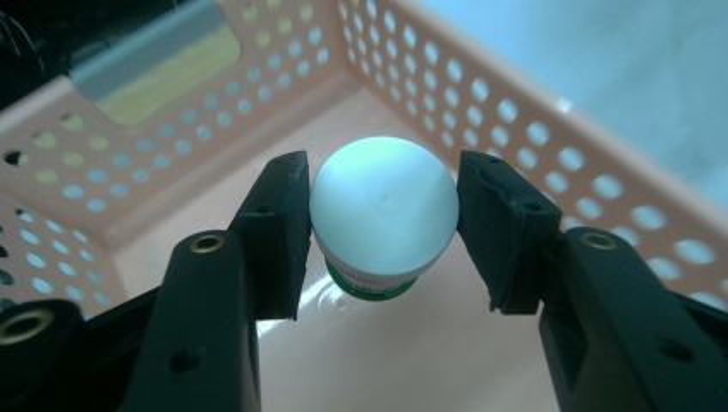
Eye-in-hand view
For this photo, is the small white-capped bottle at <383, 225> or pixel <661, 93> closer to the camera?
the small white-capped bottle at <383, 225>

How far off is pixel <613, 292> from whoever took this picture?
roughly 2.4 inches

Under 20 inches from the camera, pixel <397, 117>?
yes

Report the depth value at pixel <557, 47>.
roughly 9.5 inches

